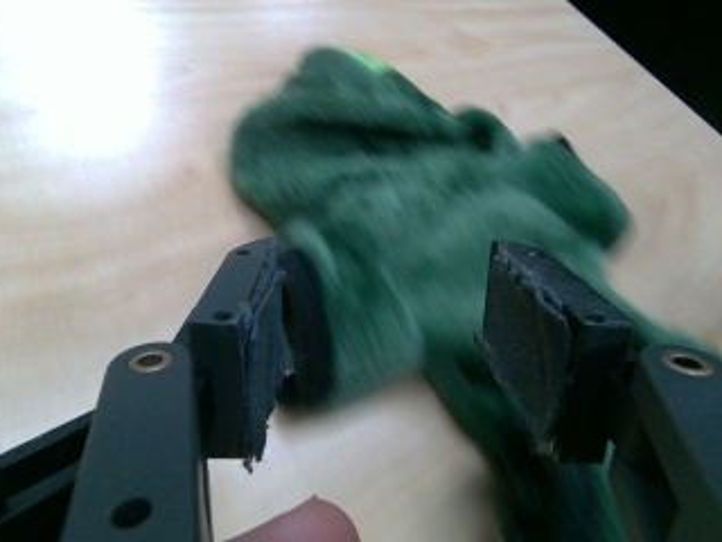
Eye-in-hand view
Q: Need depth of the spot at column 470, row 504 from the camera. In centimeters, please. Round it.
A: Roughly 16 centimeters.
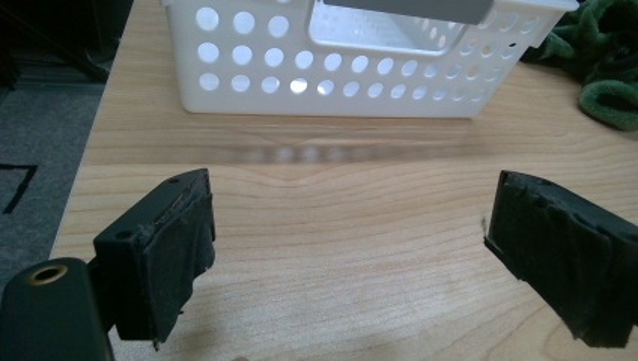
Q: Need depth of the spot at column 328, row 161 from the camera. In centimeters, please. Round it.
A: Roughly 17 centimeters.
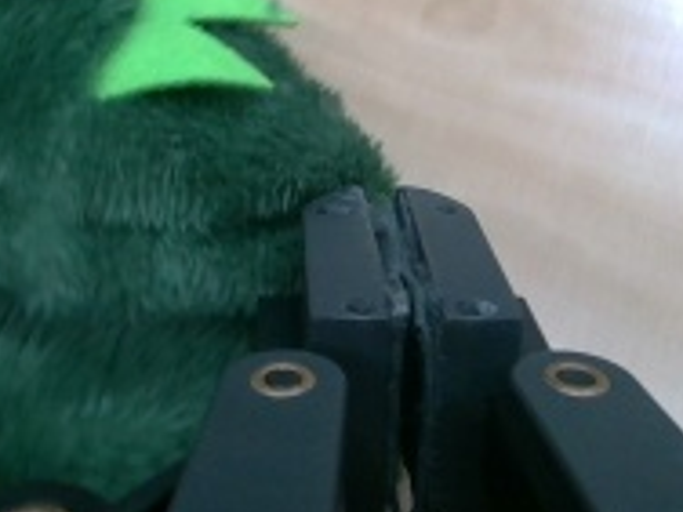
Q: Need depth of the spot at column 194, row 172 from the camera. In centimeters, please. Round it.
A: Roughly 10 centimeters.
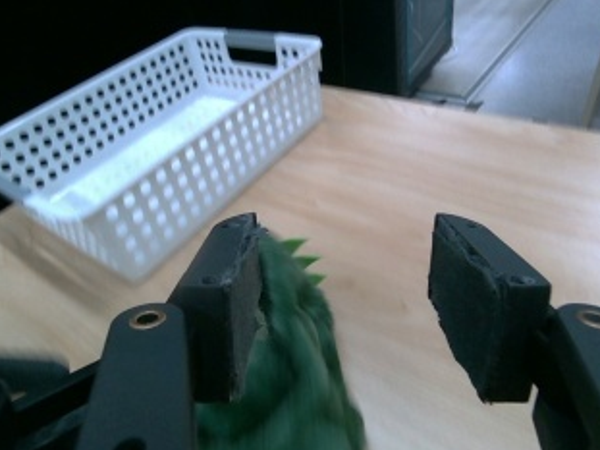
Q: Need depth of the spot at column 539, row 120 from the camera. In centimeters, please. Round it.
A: Roughly 154 centimeters.
